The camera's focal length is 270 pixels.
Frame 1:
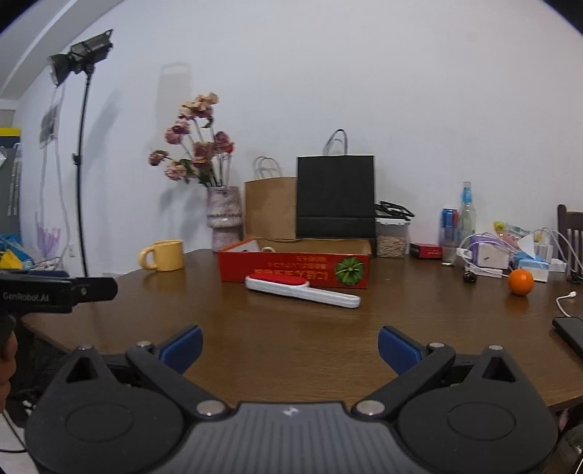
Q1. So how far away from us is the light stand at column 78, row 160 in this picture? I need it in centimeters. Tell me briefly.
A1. Approximately 85.1 cm.

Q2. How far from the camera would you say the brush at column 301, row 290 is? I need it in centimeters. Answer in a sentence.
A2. The brush at column 301, row 290 sits about 47.8 cm away.

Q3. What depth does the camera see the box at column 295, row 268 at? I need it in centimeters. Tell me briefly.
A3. Looks like 55.9 cm.

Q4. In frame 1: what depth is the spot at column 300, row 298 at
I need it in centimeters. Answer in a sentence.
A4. It's about 49.0 cm away.

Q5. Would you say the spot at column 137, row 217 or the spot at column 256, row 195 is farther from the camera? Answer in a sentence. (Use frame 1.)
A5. The spot at column 137, row 217 is farther.

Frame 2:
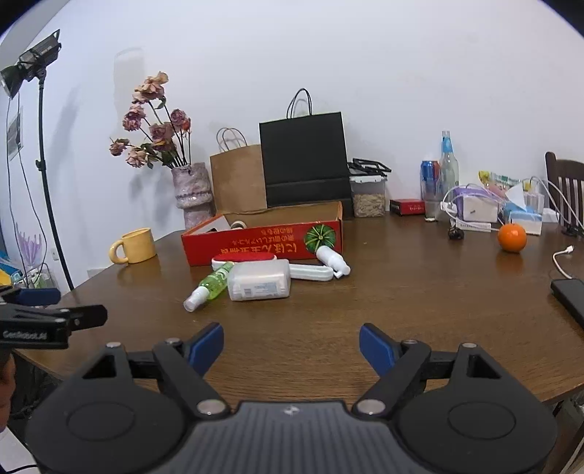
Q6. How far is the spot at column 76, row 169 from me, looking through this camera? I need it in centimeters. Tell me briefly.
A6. Looks like 105.0 cm.

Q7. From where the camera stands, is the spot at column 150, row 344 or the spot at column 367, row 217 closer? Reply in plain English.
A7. The spot at column 150, row 344, by the look of it.

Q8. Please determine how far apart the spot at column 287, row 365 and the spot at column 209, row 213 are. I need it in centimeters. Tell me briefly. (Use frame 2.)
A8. Somewhere around 79.0 cm.

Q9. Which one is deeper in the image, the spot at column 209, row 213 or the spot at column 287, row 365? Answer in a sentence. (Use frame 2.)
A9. The spot at column 209, row 213 sits farther back.

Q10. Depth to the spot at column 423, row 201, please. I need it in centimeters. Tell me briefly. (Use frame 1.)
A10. Maybe 88.5 cm.

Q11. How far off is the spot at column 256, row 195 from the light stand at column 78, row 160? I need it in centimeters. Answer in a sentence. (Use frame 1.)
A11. The distance is about 79.2 cm.

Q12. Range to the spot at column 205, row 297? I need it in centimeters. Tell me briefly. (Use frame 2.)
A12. Approximately 37.8 cm.

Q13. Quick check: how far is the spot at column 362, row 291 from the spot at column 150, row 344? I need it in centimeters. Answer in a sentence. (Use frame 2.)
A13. My estimate is 29.4 cm.

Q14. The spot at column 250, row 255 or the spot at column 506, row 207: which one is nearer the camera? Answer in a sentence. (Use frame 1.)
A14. The spot at column 250, row 255 is closer.

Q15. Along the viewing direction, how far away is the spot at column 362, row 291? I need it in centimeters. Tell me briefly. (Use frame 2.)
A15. Somewhere near 36.9 cm.

